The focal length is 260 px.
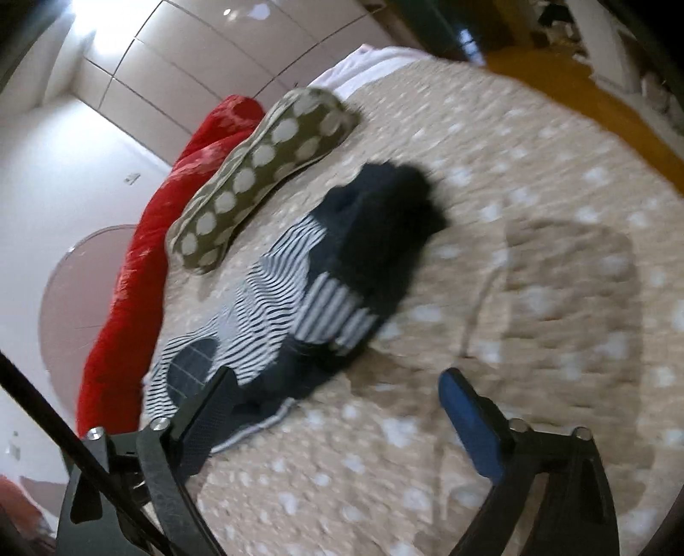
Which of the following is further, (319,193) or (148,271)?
(148,271)

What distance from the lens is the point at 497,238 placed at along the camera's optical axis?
0.12 m

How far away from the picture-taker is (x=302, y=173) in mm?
383

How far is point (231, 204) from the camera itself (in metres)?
0.38

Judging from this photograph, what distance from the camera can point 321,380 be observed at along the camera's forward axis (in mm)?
158

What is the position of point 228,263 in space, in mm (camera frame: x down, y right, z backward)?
(-50, -173, -393)

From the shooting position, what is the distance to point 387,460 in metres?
0.11

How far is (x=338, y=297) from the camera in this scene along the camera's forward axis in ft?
0.43

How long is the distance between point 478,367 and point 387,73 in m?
0.64

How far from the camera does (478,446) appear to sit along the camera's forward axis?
0.07 metres

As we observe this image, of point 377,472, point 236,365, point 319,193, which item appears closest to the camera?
point 377,472

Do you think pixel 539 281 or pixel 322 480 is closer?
pixel 539 281

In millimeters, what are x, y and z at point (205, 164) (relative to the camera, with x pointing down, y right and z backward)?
(-465, -469, -771)

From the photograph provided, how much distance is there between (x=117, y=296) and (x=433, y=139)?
0.77 m

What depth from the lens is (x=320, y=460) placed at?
0.448 ft

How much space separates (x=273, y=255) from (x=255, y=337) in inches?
3.04

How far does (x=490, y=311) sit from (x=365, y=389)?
3.15 inches

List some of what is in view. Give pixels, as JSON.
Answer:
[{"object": "pants", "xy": [299, 300]}]
